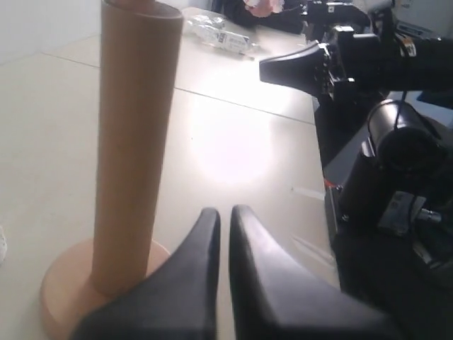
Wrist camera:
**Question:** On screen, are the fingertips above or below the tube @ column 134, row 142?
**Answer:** The fingertips appear below the tube @ column 134, row 142 in the photo.

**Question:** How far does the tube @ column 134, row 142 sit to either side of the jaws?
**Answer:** From here, 6.2 cm to the left.

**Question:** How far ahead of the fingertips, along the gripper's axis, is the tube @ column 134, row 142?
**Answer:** 12.0 cm in the pointing direction.

